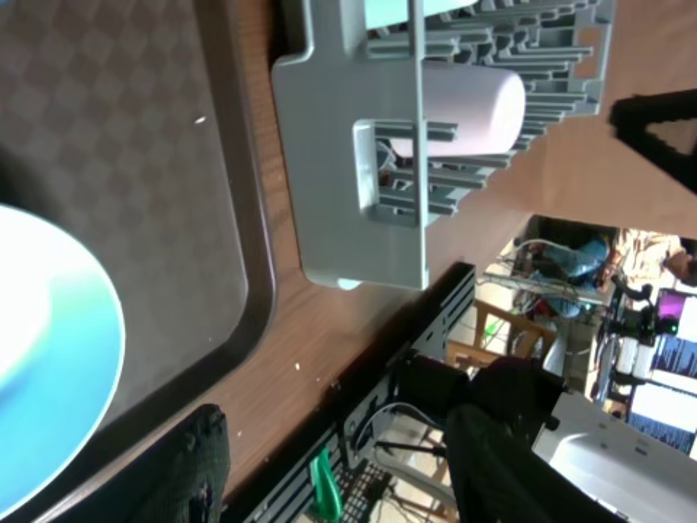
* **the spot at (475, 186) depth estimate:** 37.6 cm
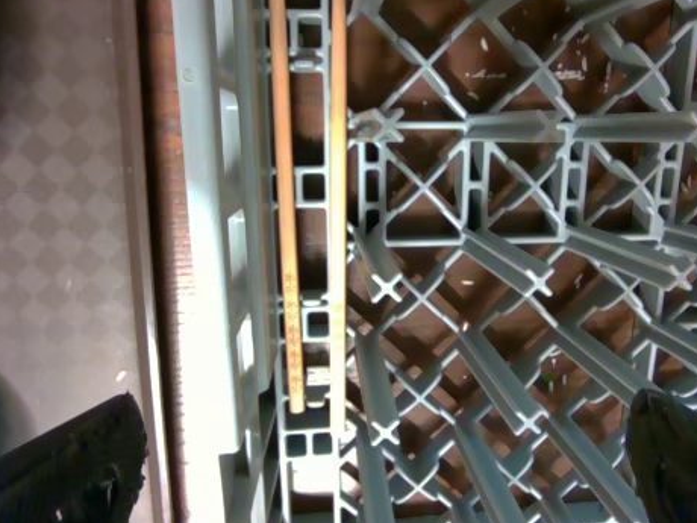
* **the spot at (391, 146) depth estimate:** 23.1 cm
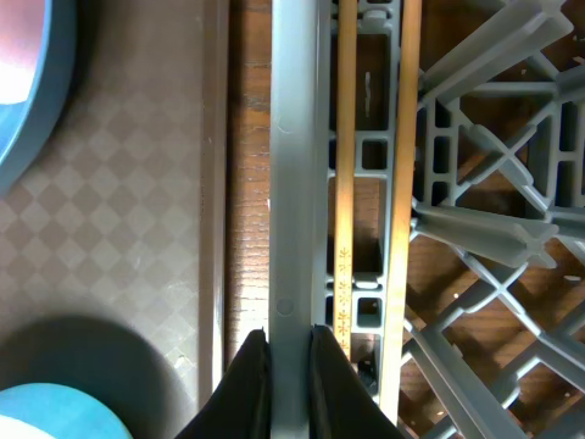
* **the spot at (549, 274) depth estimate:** 19.1 cm
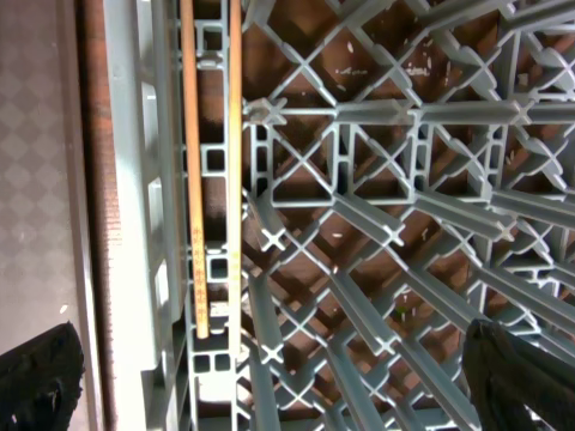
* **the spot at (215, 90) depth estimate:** 22.7 cm
